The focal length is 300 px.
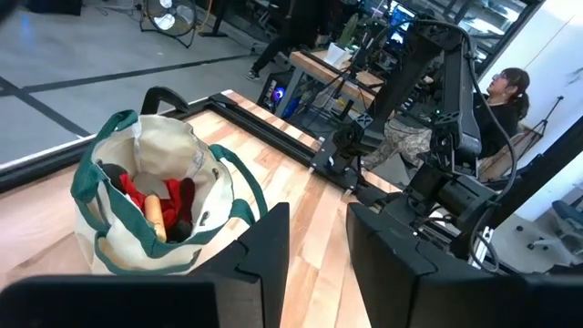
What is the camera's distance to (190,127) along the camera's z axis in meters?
0.415

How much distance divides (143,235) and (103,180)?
0.074 metres

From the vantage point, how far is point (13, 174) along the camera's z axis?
39.7 cm

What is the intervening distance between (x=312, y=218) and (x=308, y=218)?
13 millimetres

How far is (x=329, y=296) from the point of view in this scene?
20.14 inches

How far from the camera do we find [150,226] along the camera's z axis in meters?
0.252

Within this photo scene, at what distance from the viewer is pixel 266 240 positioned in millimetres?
74

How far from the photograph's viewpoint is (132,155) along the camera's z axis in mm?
406

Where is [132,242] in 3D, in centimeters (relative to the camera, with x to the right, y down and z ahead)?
(-14.1, 6.6, 25.6)

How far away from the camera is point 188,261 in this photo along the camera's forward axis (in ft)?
0.960

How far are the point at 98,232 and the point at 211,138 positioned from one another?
0.511 meters

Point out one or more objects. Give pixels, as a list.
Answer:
- wooden handle (157, 219)
- person (506, 91)

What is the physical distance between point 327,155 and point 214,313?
87.3 cm

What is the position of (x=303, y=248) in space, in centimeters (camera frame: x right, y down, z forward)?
(1.9, 15.8, 58.0)

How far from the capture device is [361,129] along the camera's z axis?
0.792m

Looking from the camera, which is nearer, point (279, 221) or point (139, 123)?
point (279, 221)

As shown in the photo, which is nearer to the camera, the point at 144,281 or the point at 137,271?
the point at 144,281

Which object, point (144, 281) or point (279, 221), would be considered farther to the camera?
point (279, 221)
